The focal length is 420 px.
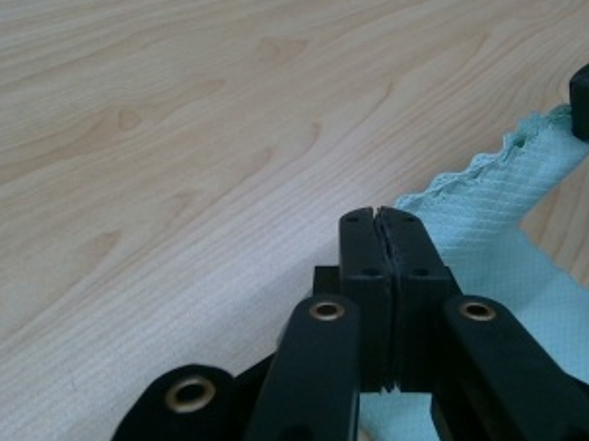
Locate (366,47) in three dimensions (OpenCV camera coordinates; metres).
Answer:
(0.049, -0.116, 0.279)

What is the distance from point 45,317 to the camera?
0.16 metres

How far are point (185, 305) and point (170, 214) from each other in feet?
0.15

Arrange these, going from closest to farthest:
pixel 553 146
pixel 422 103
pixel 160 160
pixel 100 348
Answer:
1. pixel 553 146
2. pixel 100 348
3. pixel 160 160
4. pixel 422 103

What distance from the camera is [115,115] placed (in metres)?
0.22

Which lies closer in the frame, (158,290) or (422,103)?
(158,290)

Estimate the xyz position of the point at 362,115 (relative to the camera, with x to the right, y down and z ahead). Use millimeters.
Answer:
(40, -61, 242)

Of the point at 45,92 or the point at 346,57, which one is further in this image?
the point at 346,57

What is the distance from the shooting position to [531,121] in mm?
139

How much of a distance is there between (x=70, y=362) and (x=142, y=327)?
2.6 cm

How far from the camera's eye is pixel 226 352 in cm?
16.2

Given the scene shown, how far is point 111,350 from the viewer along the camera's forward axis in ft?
0.52

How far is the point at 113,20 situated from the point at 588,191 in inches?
11.83

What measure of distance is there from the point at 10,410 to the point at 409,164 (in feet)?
0.65

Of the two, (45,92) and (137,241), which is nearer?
(137,241)

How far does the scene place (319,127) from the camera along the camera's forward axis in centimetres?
23.3

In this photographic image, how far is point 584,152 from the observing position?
0.14m

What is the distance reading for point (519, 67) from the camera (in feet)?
0.94

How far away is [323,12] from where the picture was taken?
0.30 meters

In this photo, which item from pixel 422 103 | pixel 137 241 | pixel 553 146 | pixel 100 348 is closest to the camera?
pixel 553 146

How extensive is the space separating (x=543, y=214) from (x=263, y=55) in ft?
0.62

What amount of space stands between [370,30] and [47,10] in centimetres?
20.3

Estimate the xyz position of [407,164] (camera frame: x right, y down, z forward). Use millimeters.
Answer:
(61, -31, 224)
